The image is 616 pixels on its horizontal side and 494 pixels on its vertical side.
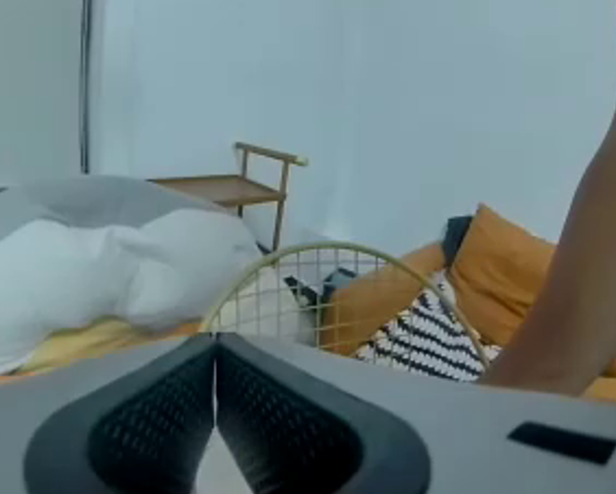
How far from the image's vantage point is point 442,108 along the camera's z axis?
4.038ft

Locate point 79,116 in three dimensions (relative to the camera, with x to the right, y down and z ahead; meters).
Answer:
(-0.769, -0.427, 0.879)

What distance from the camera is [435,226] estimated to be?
138.7cm

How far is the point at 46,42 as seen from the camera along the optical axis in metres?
0.70

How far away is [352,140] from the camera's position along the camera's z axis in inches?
59.11

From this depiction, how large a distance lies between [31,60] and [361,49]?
1339 millimetres

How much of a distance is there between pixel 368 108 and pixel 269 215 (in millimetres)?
644

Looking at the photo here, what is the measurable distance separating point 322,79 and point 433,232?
0.83m

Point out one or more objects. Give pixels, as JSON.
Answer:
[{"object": "chair", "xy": [60, 265]}]

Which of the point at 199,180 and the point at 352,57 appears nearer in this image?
the point at 199,180

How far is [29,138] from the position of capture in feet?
2.60

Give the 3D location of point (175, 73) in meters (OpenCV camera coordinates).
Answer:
(-0.426, -0.582, 0.938)

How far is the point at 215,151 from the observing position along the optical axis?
118.1 centimetres

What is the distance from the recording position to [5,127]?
72.0cm

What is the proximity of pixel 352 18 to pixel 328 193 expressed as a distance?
33.89 inches

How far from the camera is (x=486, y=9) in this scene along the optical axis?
39.60 inches

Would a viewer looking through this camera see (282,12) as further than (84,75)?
Yes

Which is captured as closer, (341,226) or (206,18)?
(206,18)
